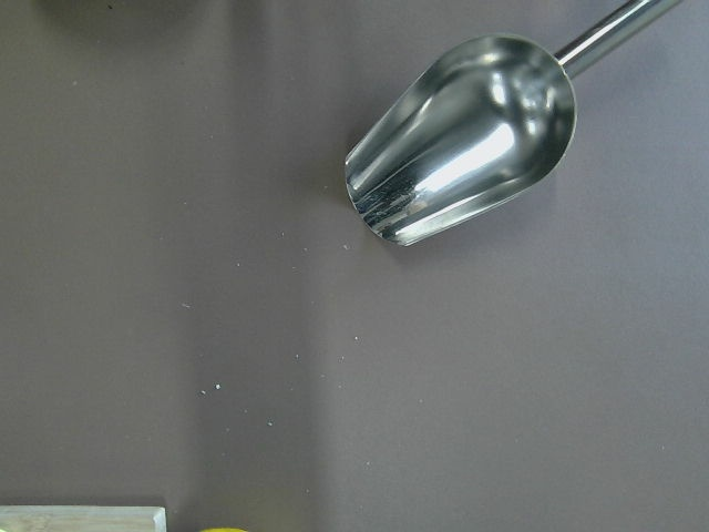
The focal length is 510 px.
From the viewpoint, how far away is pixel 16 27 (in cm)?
35.9

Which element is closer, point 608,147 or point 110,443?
point 608,147

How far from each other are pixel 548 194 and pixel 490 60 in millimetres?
96

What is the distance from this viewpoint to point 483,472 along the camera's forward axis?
1.147ft

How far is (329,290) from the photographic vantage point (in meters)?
0.35

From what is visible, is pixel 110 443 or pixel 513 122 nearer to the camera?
pixel 513 122

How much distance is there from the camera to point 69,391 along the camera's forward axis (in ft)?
1.19

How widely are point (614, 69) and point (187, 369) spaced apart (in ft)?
1.16

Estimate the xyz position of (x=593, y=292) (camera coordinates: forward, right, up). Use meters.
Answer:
(0.343, 0.159, -0.019)

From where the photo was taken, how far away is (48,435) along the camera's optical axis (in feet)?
1.20

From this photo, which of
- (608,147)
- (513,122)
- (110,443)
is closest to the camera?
(513,122)

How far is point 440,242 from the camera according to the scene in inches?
13.69

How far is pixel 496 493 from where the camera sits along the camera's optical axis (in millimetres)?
349

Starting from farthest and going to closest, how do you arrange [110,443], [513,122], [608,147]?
1. [110,443]
2. [608,147]
3. [513,122]

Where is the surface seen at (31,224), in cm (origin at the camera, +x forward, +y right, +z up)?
(36.1, -22.9, 2.8)

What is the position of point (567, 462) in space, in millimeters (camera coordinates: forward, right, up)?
(347, 143, -134)

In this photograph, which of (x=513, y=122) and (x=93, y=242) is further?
(x=93, y=242)

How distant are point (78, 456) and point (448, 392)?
26.5 cm

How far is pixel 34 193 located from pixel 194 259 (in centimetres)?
12.4

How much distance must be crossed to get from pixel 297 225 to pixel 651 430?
276mm

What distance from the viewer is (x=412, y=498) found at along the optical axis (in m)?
0.35

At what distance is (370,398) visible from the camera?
35.2cm

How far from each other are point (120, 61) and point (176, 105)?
0.05 m
